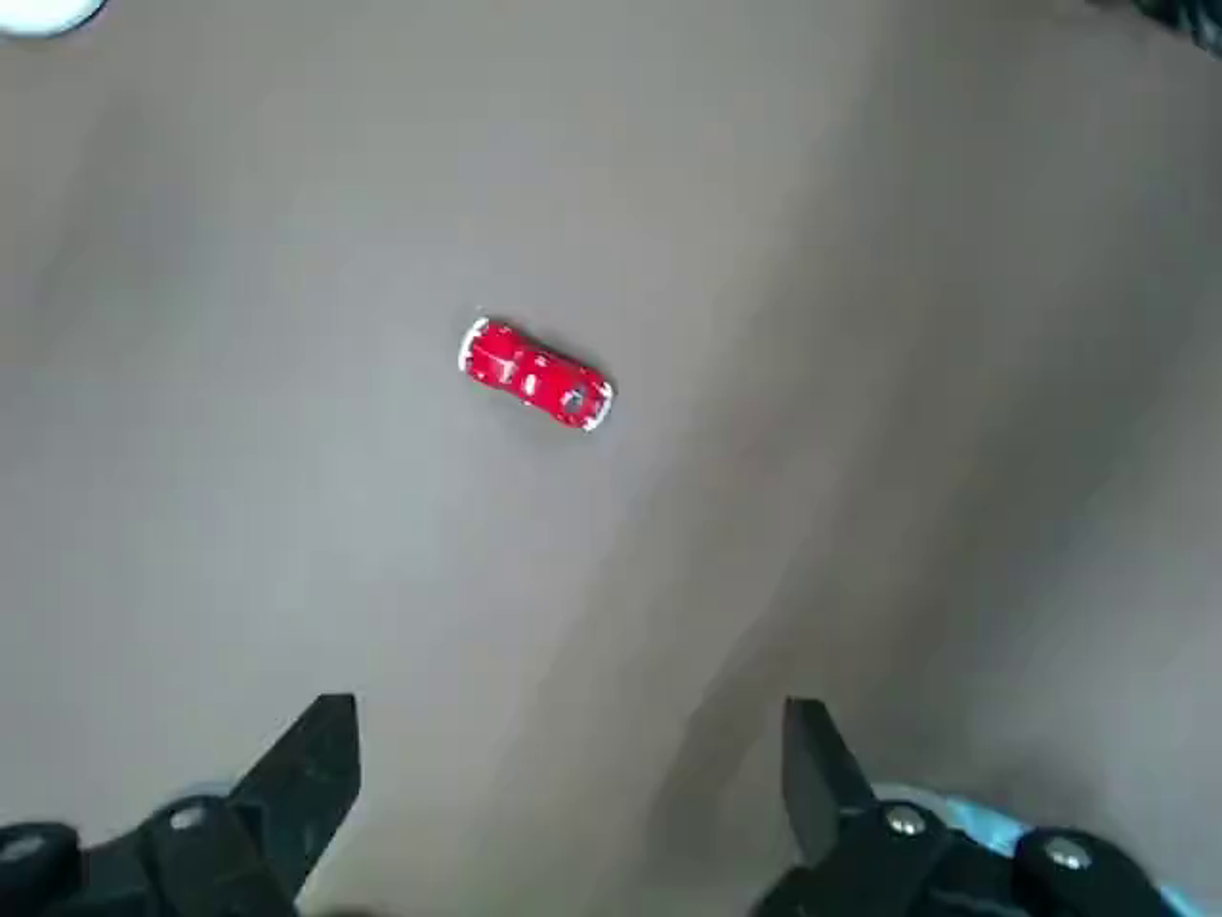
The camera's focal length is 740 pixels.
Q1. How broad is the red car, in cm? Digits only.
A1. 4.0

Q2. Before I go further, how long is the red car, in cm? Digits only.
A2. 12.2

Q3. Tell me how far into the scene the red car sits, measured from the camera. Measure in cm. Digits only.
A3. 54.9

